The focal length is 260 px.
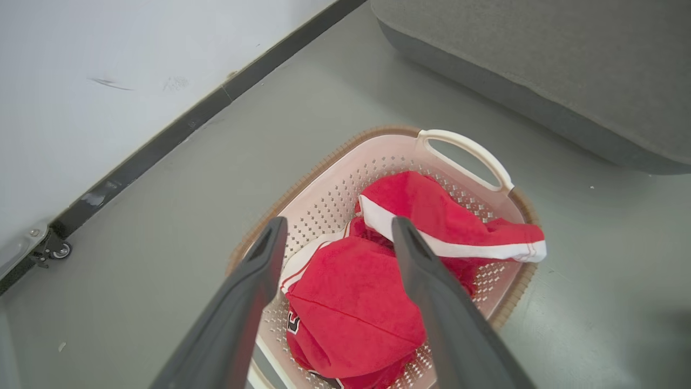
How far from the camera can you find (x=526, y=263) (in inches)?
9.29

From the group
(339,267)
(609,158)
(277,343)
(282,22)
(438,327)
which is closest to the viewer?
(438,327)

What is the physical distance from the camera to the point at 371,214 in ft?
1.139

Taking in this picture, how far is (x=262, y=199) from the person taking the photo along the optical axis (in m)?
0.504

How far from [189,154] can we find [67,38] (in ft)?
0.882

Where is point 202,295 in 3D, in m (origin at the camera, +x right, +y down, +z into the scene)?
(-0.244, 0.152, 0.442)

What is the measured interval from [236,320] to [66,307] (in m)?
0.675

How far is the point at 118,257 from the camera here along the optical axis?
1.646 ft

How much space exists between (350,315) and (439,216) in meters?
0.136

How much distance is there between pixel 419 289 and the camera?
0.254ft

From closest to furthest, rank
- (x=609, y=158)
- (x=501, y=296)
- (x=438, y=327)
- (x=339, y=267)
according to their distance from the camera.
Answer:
1. (x=438, y=327)
2. (x=501, y=296)
3. (x=339, y=267)
4. (x=609, y=158)

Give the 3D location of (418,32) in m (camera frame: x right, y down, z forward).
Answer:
(0.124, -0.293, 0.432)

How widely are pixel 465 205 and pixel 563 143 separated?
0.288m

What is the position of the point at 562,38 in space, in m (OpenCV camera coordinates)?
(0.250, -0.195, 0.286)

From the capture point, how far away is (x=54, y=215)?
1.676ft

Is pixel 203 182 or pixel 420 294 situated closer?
pixel 420 294

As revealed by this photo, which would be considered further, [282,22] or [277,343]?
[282,22]

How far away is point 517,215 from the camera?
0.261 metres

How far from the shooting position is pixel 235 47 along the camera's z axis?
0.566 meters

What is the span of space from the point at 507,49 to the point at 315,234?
366 millimetres

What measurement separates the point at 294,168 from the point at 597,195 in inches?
20.78

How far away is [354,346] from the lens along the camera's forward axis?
0.257m

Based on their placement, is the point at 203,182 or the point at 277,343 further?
the point at 203,182
